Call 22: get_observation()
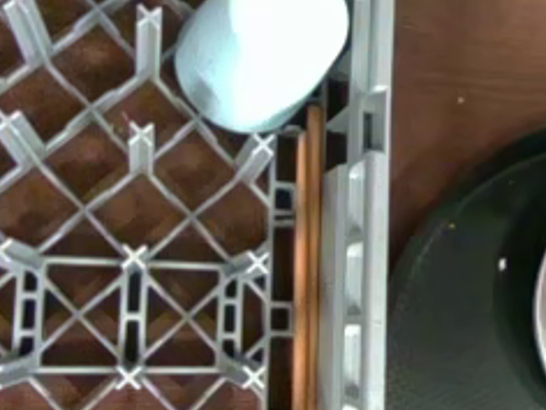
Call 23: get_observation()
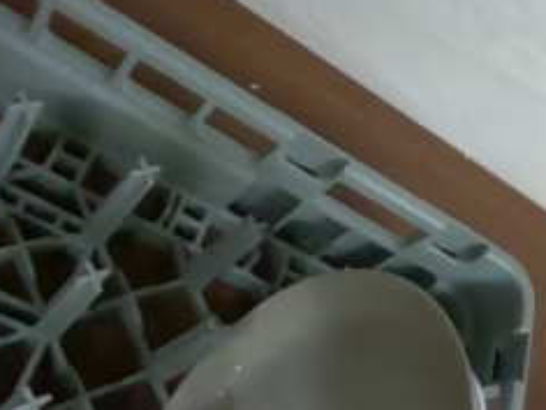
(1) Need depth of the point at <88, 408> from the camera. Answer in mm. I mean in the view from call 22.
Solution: 404
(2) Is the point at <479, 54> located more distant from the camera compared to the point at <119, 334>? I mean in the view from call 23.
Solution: yes
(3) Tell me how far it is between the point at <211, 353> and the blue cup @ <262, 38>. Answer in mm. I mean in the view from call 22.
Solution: 173
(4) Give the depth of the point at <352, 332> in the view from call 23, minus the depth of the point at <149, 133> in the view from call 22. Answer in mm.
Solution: -55
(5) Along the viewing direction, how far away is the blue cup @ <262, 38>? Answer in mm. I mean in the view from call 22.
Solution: 349
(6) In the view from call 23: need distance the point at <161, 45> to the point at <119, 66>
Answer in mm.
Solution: 28
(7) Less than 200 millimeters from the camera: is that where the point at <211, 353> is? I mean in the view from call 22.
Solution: no
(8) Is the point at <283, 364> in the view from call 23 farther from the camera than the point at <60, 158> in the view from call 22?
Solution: no
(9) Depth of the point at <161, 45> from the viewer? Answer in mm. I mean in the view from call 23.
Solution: 374
